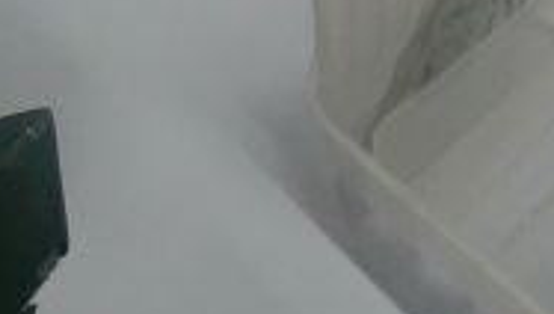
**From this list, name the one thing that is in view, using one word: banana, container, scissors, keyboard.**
Container

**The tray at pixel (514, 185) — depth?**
0.253 meters

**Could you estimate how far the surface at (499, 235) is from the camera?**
0.244 meters

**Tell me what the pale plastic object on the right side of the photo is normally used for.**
It is normally used for holding or storing things.

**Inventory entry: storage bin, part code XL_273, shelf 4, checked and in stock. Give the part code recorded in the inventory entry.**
The part code is XL_273.

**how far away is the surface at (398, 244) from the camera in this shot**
0.245 meters

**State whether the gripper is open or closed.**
It isn't possible to tell from this photo whether the gripper is open or closed.

